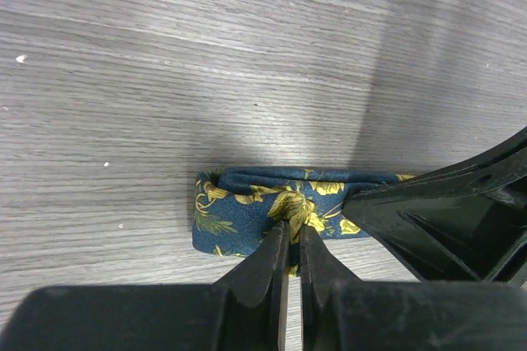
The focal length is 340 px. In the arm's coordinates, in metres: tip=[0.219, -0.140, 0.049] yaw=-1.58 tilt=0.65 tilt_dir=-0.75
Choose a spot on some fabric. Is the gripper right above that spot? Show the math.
Fabric: pixel (248, 197)
Spot straight below the gripper: (277, 215)
Offset right in the image: about -0.012 m
Offset up in the image: about 0.010 m
Image right, in the arm's axes = (cos(yaw), sin(yaw)) = (cos(-1.58), sin(-1.58)) = (-0.009, -1.000)
Image up, in the arm's axes = (-sin(yaw), cos(yaw)) = (1.000, -0.009)
Move = offset right * image right + offset up * image up = -0.012 * (-0.009, -1.000) + 0.010 * (1.000, -0.009) = (0.010, 0.012) m
New position = tip + move = (0.219, -0.140) + (0.010, 0.012) = (0.229, -0.128) m
Length of the move = sqrt(0.010^2 + 0.012^2) = 0.016 m
Lined up (within 0.02 m)? 0.016 < 0.02, so yes
